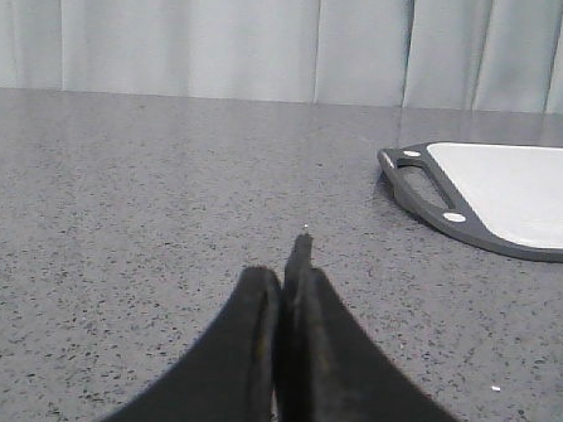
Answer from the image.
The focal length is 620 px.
I'm checking: the point at column 311, row 418 further than 160mm from the camera? Return a boolean.
False
is the point at column 389, row 213 more distant from the lens than the point at column 539, row 19
Return a boolean.
False
Depth-wise, the point at column 501, row 78 or the point at column 490, row 277: which comes first?
point at column 490, row 277
At what distance from the camera does the point at column 3, row 24 appear? (Unit: mm) Roughly is fine. Digits only.
734
Depth reading at the point at column 91, row 248? (Unit: mm) Roughly is fine. Digits only.
376
Give the 3D distance separating the point at column 539, row 19 and the point at column 501, row 78. (Unit: mm) Roughly is fine. Digits only.
83
